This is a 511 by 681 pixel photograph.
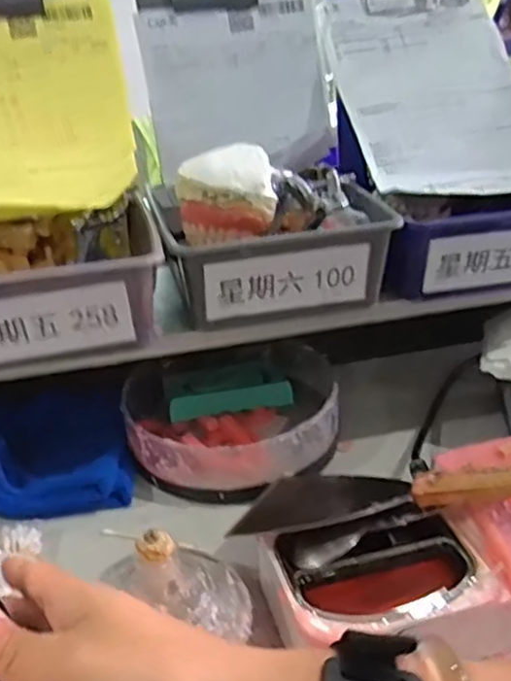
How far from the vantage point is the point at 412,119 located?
1.916 feet

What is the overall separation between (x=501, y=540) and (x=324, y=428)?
169 millimetres

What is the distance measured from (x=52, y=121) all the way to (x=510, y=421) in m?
0.458

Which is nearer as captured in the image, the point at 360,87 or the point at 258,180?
the point at 258,180

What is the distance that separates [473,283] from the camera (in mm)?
510

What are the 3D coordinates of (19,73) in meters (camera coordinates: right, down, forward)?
(-0.184, -0.205, 0.543)

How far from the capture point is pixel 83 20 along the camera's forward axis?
55.4cm

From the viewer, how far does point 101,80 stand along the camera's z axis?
551mm

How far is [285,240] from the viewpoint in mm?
449

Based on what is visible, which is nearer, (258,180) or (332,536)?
(332,536)

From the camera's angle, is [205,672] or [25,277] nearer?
[205,672]

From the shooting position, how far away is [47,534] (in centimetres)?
47.3

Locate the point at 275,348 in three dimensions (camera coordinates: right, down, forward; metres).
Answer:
(0.019, 0.009, 0.642)

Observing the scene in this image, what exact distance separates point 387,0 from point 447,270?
27.2 cm

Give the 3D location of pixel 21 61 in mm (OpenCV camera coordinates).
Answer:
(-182, -214, 544)

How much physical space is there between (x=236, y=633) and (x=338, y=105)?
43.9 cm

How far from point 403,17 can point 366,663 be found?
562mm

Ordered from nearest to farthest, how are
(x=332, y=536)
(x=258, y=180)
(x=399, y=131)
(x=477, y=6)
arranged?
1. (x=332, y=536)
2. (x=258, y=180)
3. (x=399, y=131)
4. (x=477, y=6)

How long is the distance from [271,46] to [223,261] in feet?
0.801

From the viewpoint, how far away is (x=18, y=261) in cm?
50.5

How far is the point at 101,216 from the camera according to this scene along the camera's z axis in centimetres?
51.8

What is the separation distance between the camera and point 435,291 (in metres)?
0.504

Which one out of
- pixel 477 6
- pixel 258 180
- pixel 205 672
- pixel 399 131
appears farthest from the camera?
pixel 477 6
